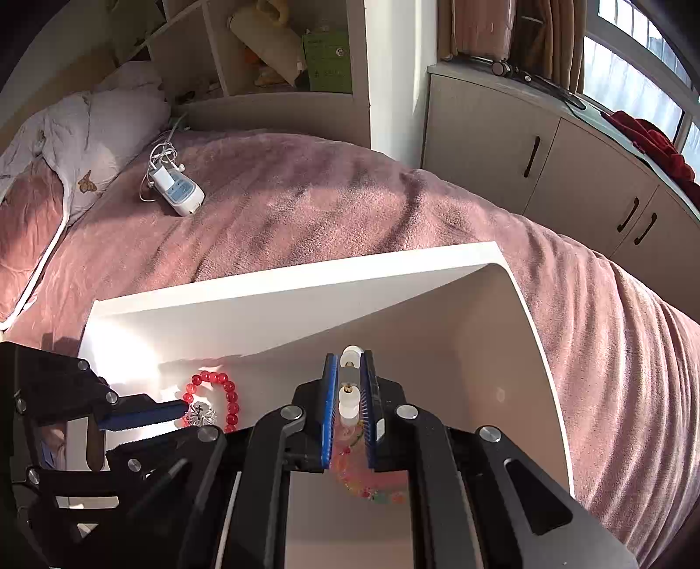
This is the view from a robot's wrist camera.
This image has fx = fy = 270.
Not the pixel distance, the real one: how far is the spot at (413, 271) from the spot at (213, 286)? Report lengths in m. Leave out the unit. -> 0.106
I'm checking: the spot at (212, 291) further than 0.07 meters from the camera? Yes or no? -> Yes
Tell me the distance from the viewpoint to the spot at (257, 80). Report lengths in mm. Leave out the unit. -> 468
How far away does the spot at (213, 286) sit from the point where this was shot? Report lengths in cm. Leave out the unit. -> 13.5
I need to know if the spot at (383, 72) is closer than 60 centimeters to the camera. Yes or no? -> Yes
